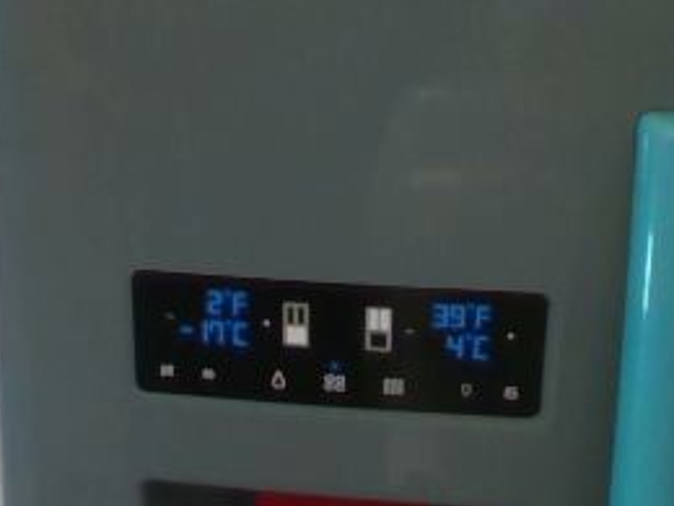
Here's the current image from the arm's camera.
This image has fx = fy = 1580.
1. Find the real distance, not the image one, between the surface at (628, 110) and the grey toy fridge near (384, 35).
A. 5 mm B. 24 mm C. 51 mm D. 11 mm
C
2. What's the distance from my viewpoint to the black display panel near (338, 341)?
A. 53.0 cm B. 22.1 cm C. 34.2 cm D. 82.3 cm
C
